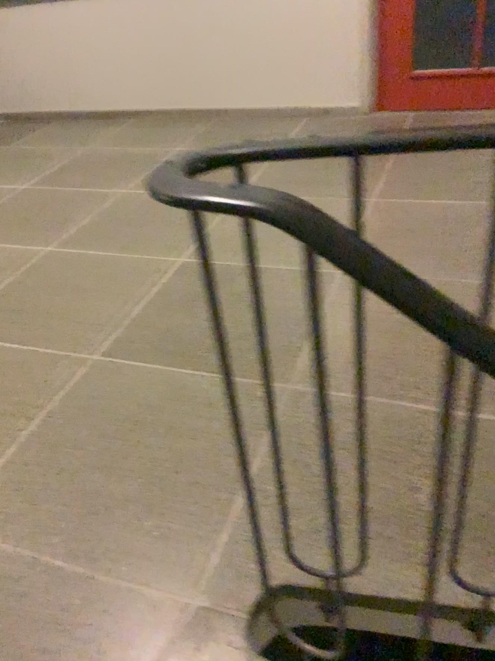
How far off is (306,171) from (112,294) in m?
1.36

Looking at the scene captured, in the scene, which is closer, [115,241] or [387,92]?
[115,241]

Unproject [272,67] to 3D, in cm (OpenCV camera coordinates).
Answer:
(17, -175, 392)

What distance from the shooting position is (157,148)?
376 centimetres

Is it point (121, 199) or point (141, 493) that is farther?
point (121, 199)

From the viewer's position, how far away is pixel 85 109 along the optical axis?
4577 millimetres

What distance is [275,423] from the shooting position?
1598 millimetres

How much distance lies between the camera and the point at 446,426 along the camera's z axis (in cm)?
155

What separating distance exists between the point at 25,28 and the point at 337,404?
13.4 ft

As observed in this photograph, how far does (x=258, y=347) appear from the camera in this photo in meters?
0.99

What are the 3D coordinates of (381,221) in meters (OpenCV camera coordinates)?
(0.58, -0.47, 2.57)

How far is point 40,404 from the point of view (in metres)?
1.79

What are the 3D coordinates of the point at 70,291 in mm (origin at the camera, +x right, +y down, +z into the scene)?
(-703, -153, 2350)

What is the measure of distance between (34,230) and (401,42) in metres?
2.47

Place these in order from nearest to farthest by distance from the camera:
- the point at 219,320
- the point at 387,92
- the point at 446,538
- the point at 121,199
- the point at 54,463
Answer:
the point at 446,538 → the point at 54,463 → the point at 219,320 → the point at 121,199 → the point at 387,92

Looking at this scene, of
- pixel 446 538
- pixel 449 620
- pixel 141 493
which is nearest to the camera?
pixel 449 620

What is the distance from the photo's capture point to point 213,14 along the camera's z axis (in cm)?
387

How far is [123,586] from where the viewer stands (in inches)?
49.6

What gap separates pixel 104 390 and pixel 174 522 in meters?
0.58

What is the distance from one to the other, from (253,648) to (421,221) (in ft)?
6.18

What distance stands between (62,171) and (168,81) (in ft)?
3.75

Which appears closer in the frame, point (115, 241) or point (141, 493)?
point (141, 493)

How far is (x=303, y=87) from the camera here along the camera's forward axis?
390 centimetres
